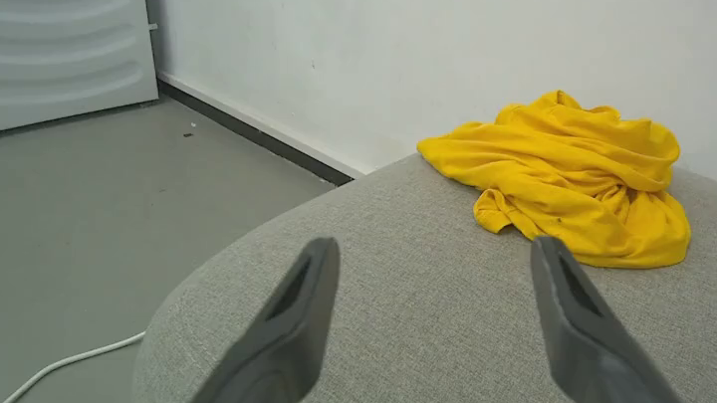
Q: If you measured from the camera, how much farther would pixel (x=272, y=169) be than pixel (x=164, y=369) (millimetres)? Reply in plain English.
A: Pixel (x=272, y=169) is 904 mm farther back.
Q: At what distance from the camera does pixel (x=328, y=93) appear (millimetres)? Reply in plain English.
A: 1077 mm from the camera.
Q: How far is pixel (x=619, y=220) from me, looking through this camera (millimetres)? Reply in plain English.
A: Depth: 312 mm.
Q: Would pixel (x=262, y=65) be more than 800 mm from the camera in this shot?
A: Yep.
